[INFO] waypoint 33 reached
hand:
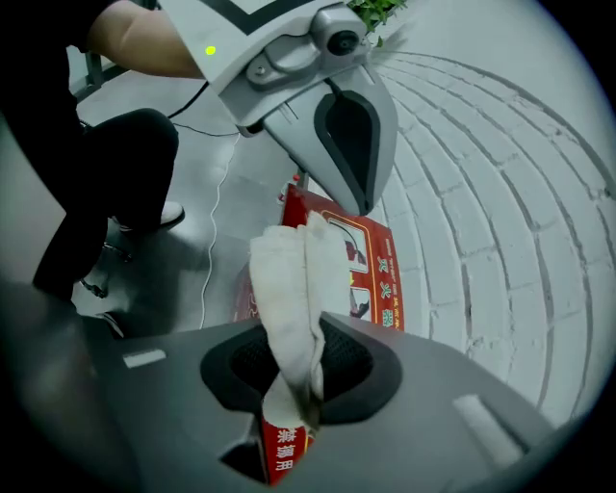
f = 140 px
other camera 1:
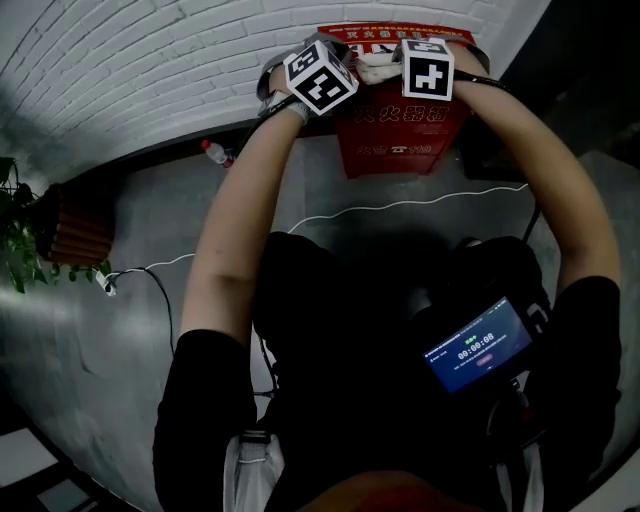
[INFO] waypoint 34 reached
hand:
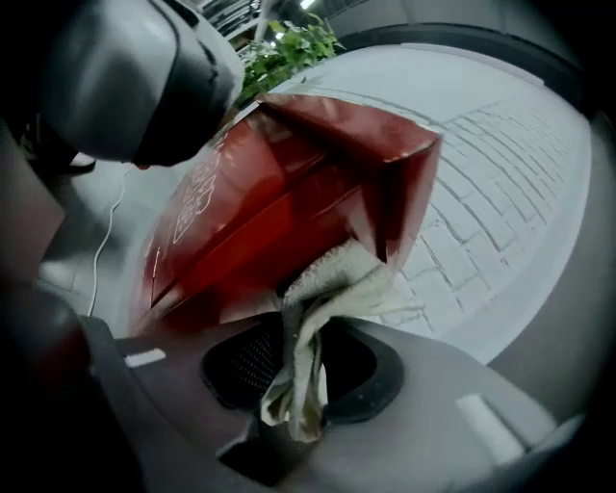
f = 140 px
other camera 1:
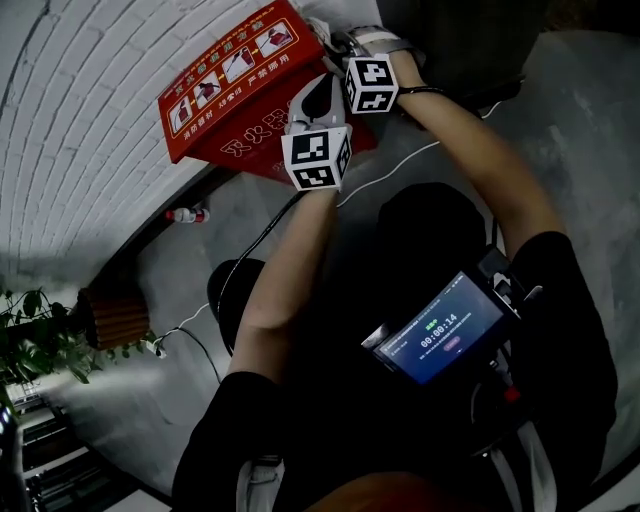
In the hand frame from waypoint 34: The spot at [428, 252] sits 8.0 in from the camera.
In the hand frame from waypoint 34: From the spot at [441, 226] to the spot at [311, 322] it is 10.9 in.
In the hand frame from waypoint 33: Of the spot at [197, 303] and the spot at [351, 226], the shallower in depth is the spot at [351, 226].
